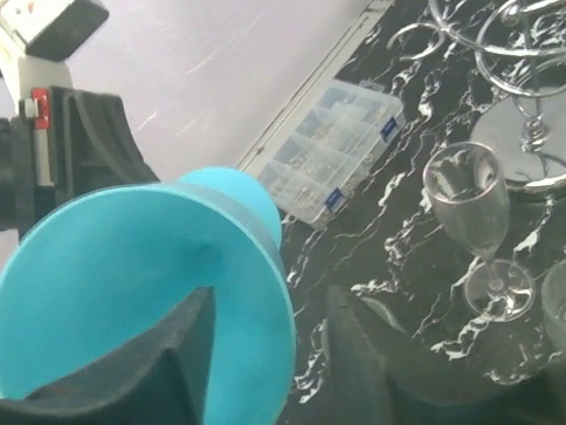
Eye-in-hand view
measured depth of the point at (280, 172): 0.70 m
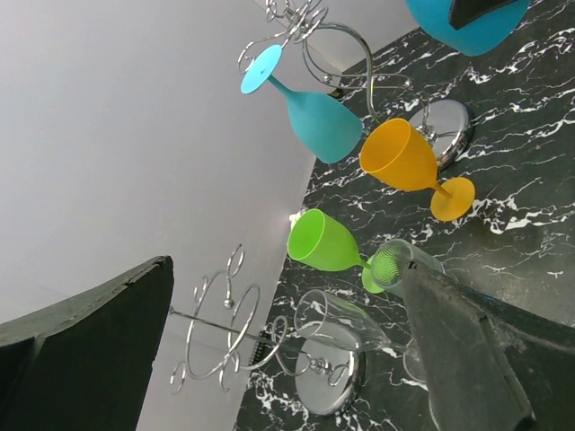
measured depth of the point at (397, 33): 0.92 m
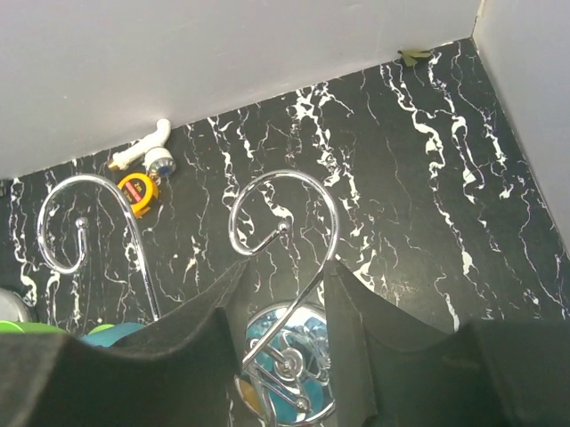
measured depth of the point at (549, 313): 0.43 m
